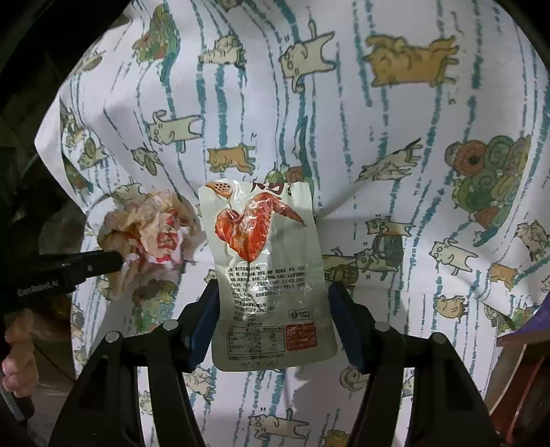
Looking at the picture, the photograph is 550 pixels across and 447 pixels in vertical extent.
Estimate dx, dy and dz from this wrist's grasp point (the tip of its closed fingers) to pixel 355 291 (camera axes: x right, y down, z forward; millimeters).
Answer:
(69, 17, 38)

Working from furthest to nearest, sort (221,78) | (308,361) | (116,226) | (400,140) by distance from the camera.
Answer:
(116,226)
(221,78)
(308,361)
(400,140)

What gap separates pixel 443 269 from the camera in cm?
14.6

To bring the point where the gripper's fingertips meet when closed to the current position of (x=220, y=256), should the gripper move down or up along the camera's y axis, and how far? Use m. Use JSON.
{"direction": "up", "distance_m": 0.021}

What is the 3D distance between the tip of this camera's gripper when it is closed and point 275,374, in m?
0.088

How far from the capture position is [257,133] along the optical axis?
0.479ft

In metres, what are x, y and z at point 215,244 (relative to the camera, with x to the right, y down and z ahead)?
(-0.035, 0.009, 0.122)

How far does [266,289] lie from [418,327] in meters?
0.144

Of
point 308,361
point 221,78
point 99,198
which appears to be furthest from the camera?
point 99,198

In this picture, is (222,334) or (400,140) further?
(222,334)

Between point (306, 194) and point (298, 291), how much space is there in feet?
0.185

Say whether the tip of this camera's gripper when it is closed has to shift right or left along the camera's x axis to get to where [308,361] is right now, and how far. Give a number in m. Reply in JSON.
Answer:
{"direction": "right", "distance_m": 0.019}

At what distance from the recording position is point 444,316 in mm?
135

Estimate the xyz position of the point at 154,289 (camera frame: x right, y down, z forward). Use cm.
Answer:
(-13.4, 6.7, 20.3)

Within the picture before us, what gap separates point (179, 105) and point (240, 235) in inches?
4.69

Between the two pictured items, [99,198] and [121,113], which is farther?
[99,198]

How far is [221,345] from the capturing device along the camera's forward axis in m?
0.114

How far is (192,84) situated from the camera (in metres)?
0.127

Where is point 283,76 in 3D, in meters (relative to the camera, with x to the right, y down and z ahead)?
(0.005, -0.092, 0.103)

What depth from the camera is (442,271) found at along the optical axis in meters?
0.146

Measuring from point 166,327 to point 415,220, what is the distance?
176 millimetres

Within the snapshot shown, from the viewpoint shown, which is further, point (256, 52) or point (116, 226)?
point (116, 226)

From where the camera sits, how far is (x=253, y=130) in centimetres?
14.6

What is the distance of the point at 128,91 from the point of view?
0.124 m

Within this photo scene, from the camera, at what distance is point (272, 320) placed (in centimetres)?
11.2

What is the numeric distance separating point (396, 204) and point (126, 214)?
23.1 centimetres

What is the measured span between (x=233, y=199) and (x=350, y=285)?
0.120 metres
